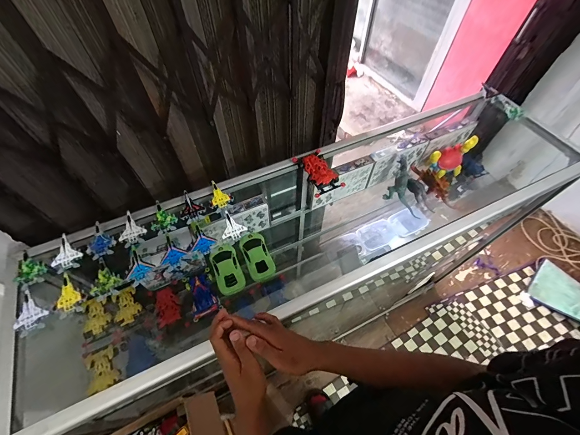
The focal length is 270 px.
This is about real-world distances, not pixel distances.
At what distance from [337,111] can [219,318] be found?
794mm

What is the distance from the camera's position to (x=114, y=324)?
2.483 feet

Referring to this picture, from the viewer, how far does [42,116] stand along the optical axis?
0.61m

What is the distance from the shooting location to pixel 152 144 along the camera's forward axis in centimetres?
85.9

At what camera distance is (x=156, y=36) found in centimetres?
67.3

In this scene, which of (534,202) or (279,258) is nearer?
(534,202)

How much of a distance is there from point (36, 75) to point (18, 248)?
1.466 feet

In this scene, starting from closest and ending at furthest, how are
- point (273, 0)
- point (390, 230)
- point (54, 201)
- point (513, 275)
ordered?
point (273, 0) → point (54, 201) → point (390, 230) → point (513, 275)

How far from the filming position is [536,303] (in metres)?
1.64

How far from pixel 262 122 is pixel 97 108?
520 mm

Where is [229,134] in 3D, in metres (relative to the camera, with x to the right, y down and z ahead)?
(-0.216, -0.301, 0.984)

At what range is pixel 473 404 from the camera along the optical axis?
251 mm

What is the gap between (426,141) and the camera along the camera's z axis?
39.24 inches

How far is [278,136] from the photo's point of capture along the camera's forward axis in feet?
3.45

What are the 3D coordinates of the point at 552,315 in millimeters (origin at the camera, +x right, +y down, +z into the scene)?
(1538, 571, 1601)

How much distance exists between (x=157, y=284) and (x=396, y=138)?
255.8cm

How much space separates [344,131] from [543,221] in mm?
1700

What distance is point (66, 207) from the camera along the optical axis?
90.6cm

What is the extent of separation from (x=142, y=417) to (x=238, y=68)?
934mm

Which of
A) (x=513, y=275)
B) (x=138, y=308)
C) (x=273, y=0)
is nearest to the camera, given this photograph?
(x=273, y=0)

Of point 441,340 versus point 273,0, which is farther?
point 441,340

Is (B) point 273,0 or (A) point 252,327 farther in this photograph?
(B) point 273,0

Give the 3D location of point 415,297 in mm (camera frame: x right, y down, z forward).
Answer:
(756, 483, 1646)
